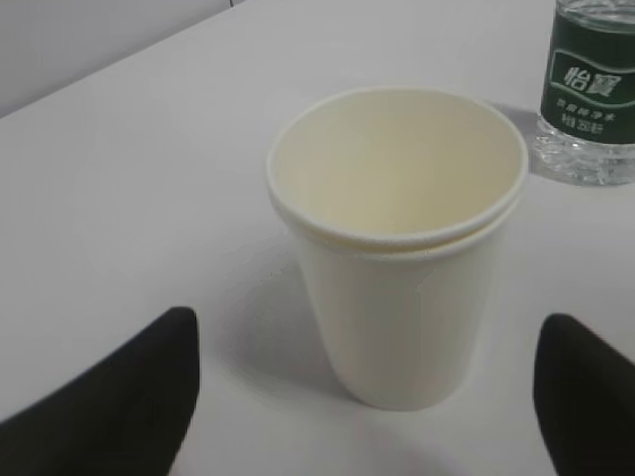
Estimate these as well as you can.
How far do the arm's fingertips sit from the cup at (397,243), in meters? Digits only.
0.021
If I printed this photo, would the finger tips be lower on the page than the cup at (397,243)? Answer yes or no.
Yes.
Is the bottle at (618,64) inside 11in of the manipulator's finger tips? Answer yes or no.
Yes.
